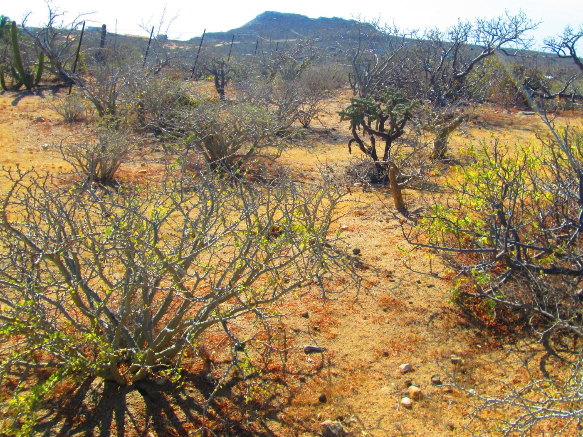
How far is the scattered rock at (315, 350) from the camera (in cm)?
366.8
